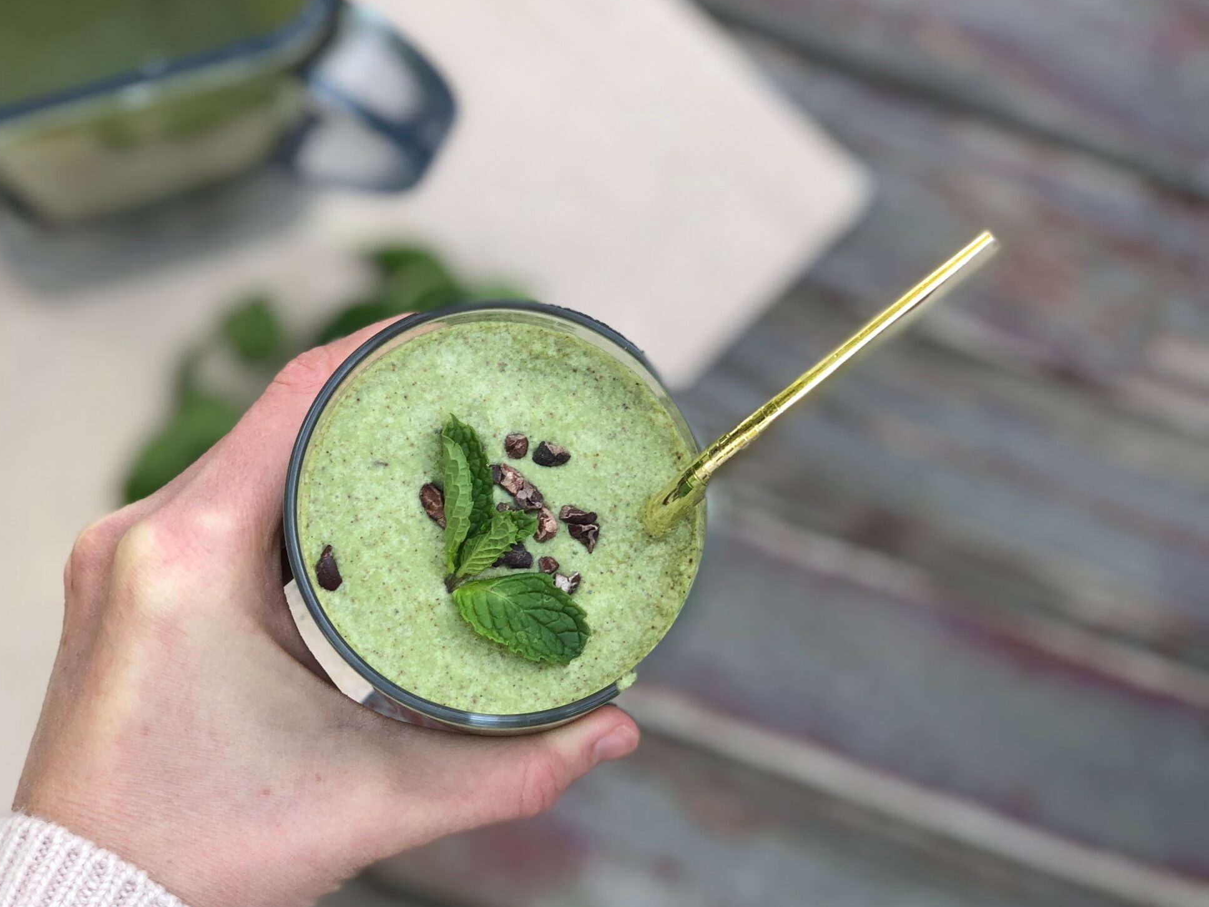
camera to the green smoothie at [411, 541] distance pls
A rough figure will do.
38 cm
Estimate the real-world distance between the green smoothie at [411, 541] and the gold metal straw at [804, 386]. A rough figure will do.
9 cm
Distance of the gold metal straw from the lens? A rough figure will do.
34 cm
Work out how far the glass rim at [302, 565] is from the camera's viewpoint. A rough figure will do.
37 cm
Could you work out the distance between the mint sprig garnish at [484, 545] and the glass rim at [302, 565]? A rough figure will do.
4 cm
